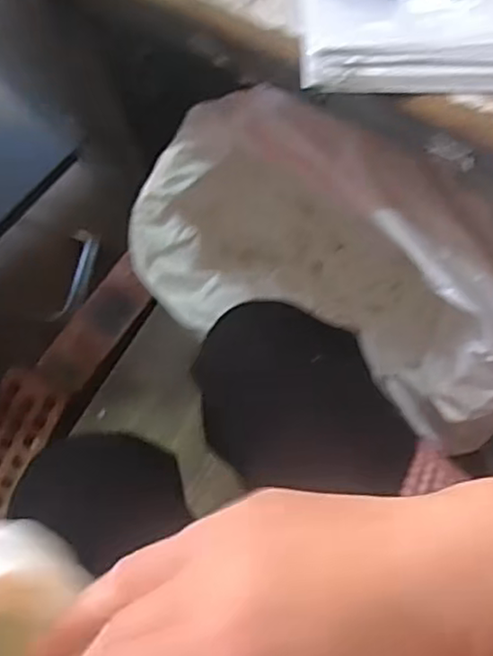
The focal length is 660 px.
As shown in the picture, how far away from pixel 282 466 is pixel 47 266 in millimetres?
733

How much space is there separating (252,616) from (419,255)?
37.3 cm

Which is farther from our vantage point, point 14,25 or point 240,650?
point 14,25

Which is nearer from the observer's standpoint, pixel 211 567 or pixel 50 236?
pixel 211 567

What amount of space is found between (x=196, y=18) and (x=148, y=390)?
0.602 m

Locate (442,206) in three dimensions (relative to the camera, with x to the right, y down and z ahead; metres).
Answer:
(0.170, -0.105, 0.560)

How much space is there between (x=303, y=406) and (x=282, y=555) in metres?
0.330

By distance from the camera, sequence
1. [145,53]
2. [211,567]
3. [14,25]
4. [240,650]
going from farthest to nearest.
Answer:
[14,25]
[145,53]
[211,567]
[240,650]

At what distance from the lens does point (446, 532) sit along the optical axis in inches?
8.40

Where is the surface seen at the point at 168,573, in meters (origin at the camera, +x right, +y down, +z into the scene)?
(-0.026, 0.081, 0.228)

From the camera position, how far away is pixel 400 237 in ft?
1.695

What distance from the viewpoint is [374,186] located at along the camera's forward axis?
0.552 metres

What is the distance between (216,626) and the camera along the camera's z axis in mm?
196

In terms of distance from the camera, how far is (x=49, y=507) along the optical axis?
495 millimetres

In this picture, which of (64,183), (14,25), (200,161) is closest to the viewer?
(200,161)

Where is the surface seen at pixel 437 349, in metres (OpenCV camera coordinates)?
(0.182, 0.020, 0.623)

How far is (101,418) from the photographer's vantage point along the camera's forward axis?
0.954 m

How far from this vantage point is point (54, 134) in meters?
1.075

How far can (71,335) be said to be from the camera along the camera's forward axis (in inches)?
38.47

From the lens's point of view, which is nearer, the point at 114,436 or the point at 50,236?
the point at 114,436

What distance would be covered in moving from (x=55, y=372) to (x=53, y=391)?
3.0cm

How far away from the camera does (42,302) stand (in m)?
1.139

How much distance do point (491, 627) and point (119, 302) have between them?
0.843m
